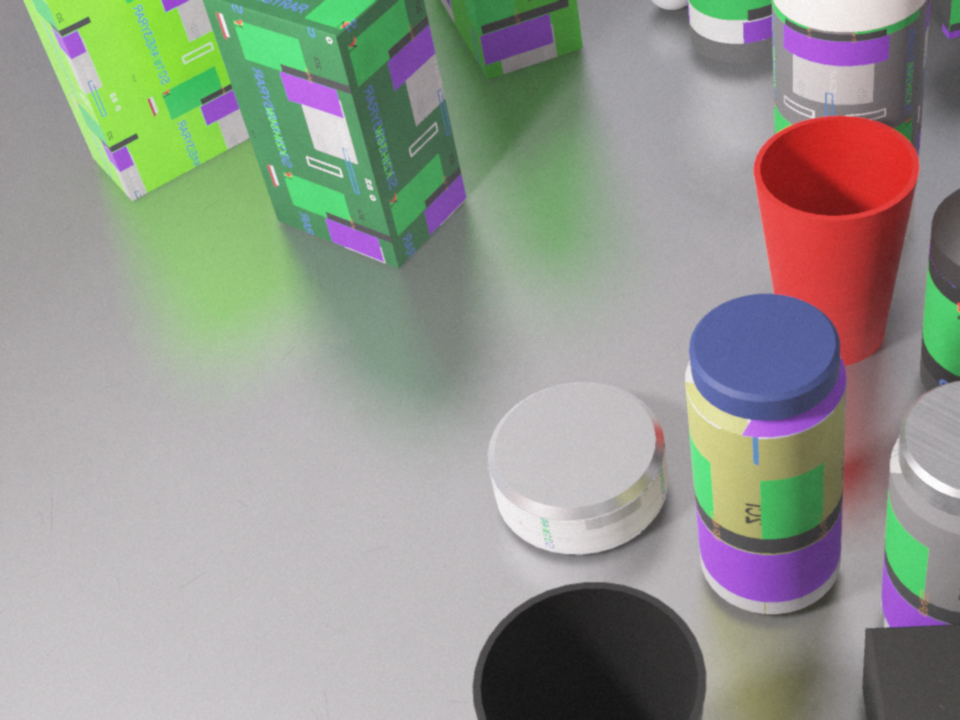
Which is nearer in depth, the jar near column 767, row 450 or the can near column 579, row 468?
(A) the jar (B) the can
A
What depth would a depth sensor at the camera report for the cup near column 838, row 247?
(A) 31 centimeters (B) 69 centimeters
B
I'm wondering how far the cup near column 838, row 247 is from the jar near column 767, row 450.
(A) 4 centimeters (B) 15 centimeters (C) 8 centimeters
B
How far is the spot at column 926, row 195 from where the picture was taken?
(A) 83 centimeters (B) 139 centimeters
A
